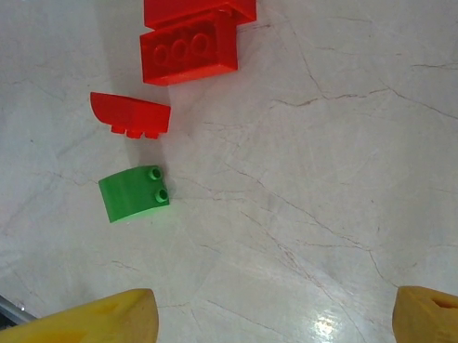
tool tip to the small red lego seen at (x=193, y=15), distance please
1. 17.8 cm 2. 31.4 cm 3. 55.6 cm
1. 17.8 cm
